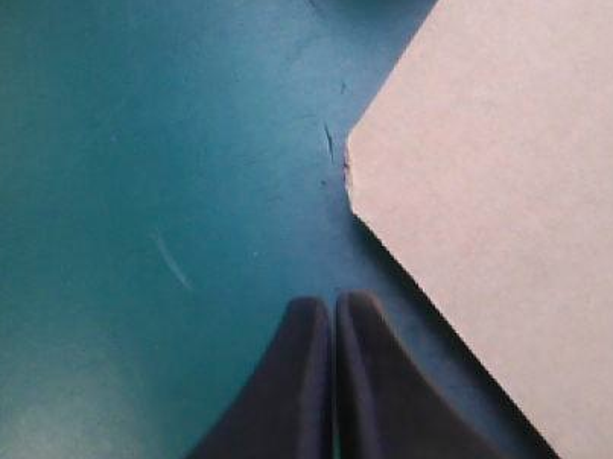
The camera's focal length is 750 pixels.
1. how far is it point (362, 85) to point (437, 277)
[cm] Number only.
6.0
2. In this picture, how far from the camera is point (437, 277)? [cm] Number only.
19.7
3. how far is point (280, 9) from point (347, 403) in real life
[cm] Number only.
15.5
4. Given point (203, 199) and point (235, 453), return the one closer to the camera.
point (235, 453)
